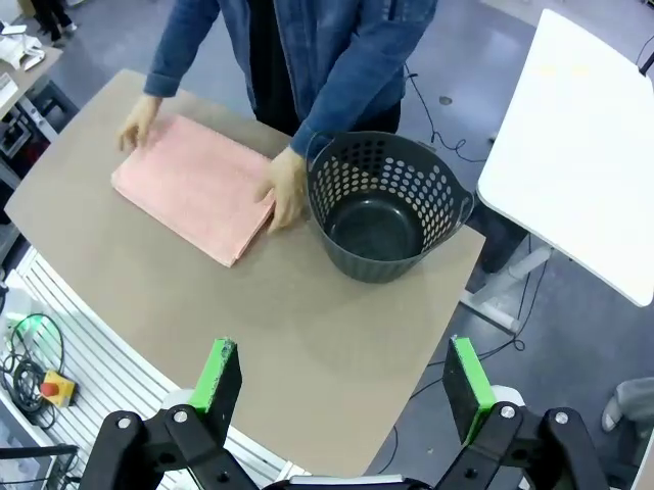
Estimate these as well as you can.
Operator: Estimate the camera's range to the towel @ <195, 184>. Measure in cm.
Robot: ~80.8 centimeters
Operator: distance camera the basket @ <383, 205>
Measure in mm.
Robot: ~772 millimeters
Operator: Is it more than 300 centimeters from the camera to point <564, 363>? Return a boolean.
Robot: False
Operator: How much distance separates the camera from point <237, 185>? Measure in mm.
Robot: ~806 millimeters
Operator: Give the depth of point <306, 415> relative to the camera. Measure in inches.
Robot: ~24.8 inches
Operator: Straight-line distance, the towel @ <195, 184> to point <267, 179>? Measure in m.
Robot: ~0.202 meters
